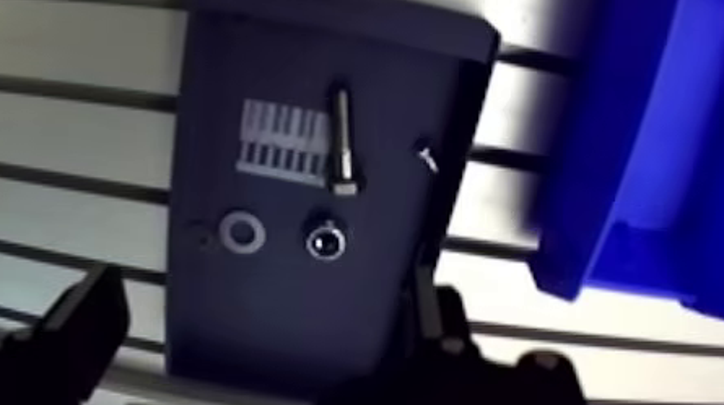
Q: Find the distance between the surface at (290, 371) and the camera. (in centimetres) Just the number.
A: 34.3
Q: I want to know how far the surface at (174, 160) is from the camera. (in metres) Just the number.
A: 0.264
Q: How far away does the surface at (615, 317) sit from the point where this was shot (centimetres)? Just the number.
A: 33.5
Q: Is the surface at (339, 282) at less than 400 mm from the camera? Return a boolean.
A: true
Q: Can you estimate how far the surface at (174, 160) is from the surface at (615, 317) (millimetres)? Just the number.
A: 254
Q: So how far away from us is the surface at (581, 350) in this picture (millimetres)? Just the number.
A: 345
